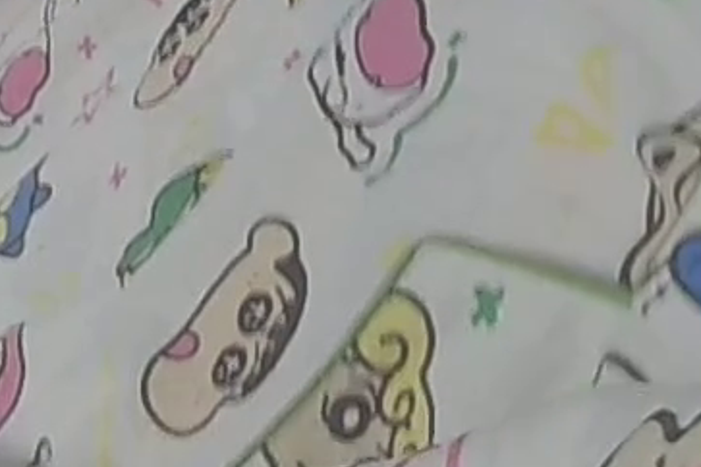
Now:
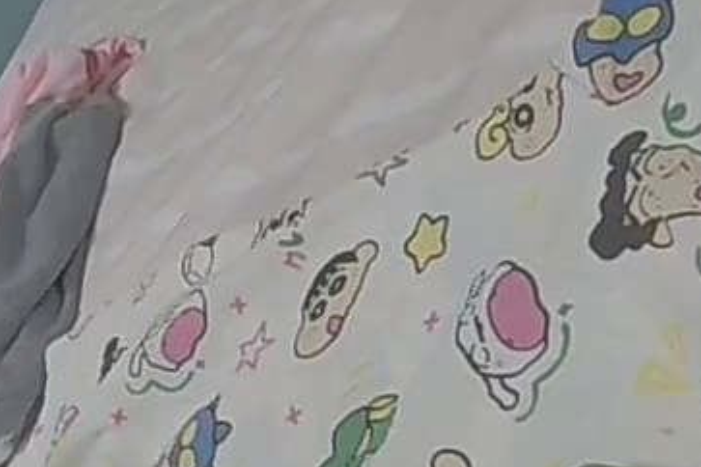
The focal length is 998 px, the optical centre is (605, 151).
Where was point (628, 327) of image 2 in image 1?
[537, 58]
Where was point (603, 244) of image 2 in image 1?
out of view
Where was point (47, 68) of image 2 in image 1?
out of view
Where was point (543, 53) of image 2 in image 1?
out of view
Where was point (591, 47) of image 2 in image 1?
out of view
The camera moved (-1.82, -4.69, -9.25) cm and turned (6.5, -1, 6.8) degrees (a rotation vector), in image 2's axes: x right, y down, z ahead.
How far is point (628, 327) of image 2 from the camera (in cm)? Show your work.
Same point in image 1: (537, 58)
Lens distortion: small
Corrected for the turn = (537, 58) rotated by (-6.5, 1, -6.8) degrees = (551, 179)
Shift in y = 179 - 327 = -148 px
Pixels from centre = 179 - 151 = 28 px
Depth = (focal length × move down - pixels from centre × move ahead) / shift = (998 × (-4.69) - 28 × (-9.25)) / (-148) = (-4680.62 - (-259)) / (-148) = -4421.62 / (-148) = 29.9 cm
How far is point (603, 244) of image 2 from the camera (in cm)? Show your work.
Same point in image 1: out of view, so can't triangulate
Depth by eye ≈ 32.7 cm
